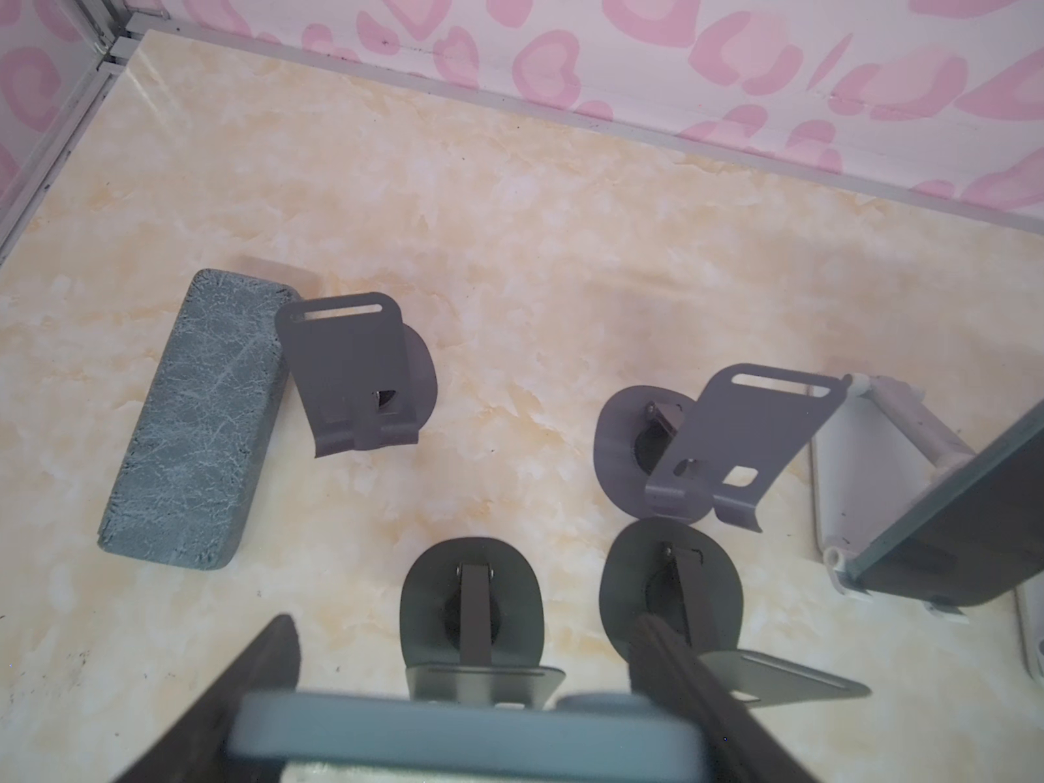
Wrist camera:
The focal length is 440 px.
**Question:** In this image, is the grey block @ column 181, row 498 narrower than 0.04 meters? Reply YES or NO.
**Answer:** NO.

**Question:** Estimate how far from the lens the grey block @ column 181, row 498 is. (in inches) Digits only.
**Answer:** 9.3

